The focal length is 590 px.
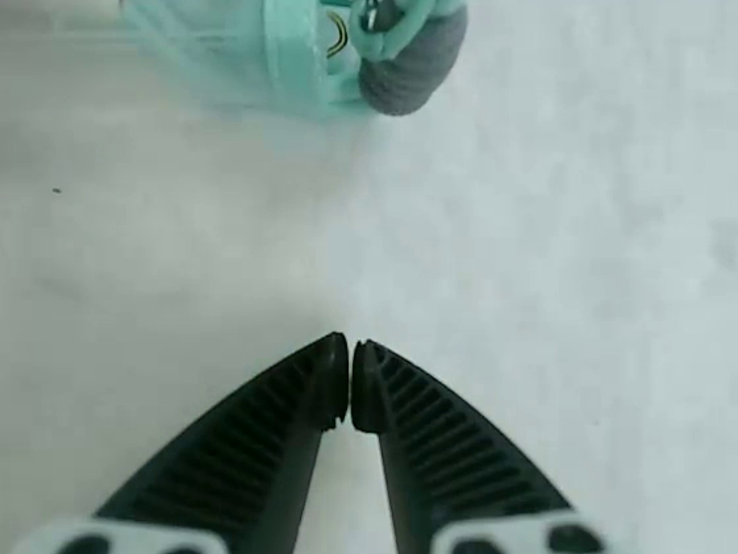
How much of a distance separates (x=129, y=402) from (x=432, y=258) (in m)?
0.086

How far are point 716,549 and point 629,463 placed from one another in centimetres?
3.7

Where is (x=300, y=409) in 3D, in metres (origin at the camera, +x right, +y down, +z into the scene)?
(-0.013, 0.025, 0.111)

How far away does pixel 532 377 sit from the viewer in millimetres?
160

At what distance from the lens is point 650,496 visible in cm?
16.0

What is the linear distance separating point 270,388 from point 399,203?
2.67 inches

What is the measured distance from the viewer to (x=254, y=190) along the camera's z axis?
160 millimetres

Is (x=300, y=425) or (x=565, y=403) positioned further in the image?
(x=565, y=403)

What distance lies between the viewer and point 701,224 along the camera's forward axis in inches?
6.55

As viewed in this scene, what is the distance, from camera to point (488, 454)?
3.81 inches

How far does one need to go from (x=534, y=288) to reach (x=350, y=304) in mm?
50

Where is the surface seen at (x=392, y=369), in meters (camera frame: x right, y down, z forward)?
(0.005, 0.019, 0.125)

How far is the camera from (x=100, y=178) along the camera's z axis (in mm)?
156

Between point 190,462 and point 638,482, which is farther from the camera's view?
point 638,482

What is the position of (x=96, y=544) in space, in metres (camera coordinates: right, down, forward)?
(-0.034, 0.033, 0.075)

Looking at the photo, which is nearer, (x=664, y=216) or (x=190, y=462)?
(x=190, y=462)

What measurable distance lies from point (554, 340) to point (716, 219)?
0.059m

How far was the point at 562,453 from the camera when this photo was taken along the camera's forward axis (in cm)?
16.1

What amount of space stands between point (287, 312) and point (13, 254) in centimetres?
7.0

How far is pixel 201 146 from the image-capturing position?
0.523ft

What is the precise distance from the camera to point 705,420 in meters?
0.163
